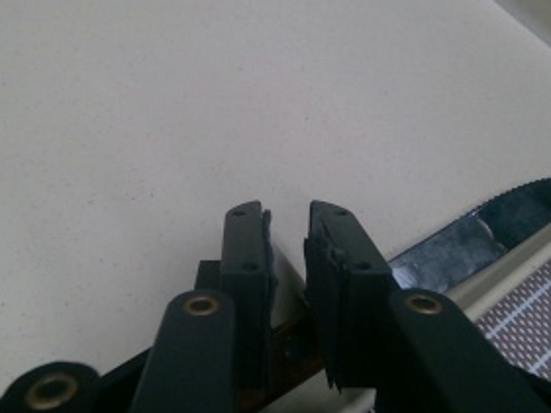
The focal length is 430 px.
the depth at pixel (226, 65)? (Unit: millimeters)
145 mm.

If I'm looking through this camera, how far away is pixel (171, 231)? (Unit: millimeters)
114 mm.

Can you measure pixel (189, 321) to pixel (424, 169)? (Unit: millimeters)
100 mm.

